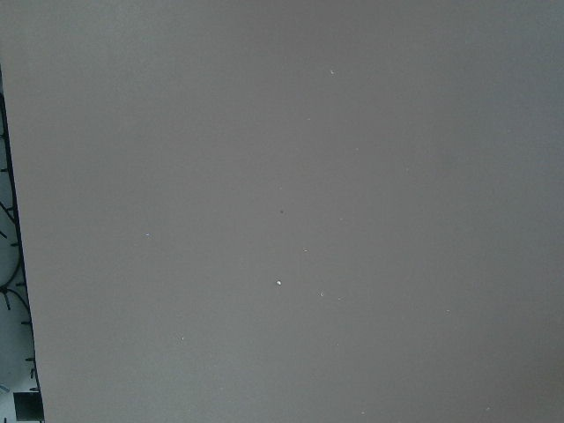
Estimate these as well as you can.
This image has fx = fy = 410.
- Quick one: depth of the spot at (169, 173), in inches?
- 14.3 inches.
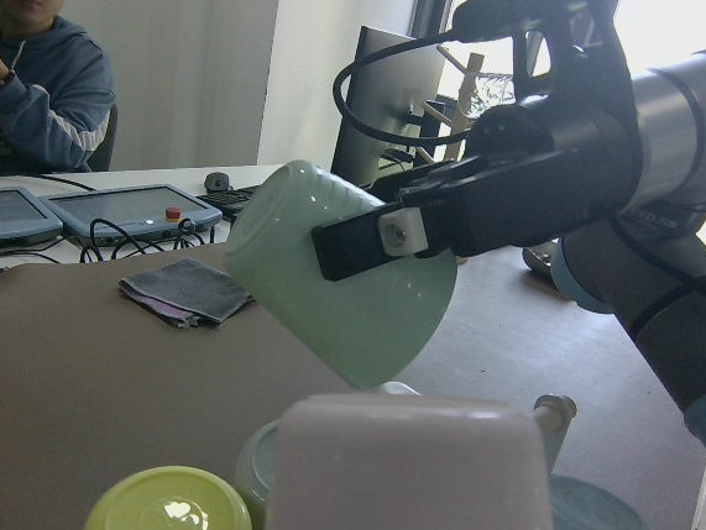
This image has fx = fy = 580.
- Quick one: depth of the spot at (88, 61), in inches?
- 57.0 inches.
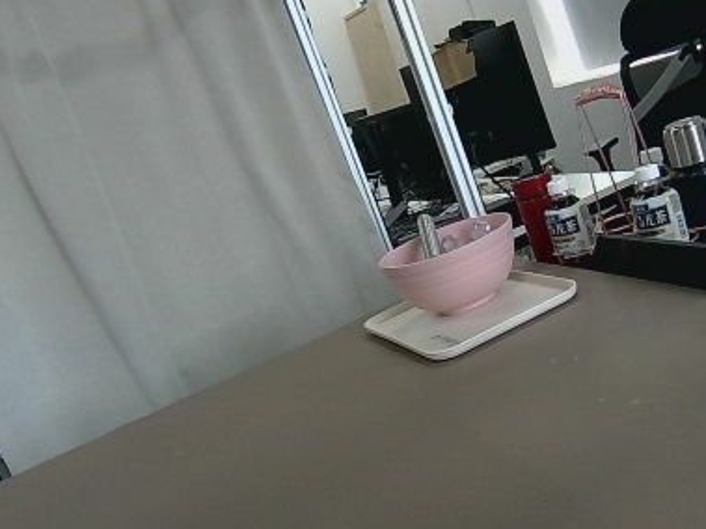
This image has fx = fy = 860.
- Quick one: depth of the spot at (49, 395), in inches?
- 72.1 inches.
